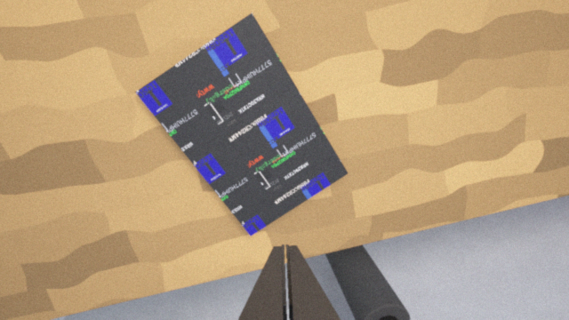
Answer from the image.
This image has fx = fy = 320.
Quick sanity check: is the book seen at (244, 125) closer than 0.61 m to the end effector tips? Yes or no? yes
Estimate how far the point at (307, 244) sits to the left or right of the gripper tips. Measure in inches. right: 1.6 in
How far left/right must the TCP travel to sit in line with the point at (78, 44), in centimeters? left: 23.5 cm
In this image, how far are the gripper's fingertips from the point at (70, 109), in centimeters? 36.8 cm
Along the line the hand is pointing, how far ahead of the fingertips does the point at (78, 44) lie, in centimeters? 26.2 cm
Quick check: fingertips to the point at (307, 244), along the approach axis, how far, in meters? 0.299 m
